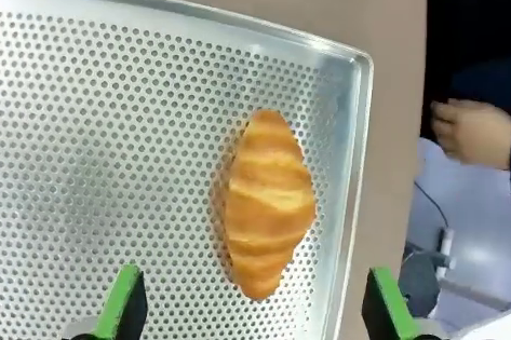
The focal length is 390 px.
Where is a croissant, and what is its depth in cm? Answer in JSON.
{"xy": [270, 204], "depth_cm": 26.6}
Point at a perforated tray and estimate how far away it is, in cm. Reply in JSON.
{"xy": [36, 116], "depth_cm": 24.2}
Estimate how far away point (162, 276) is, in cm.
28.7
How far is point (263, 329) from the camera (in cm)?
32.7
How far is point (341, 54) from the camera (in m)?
0.337
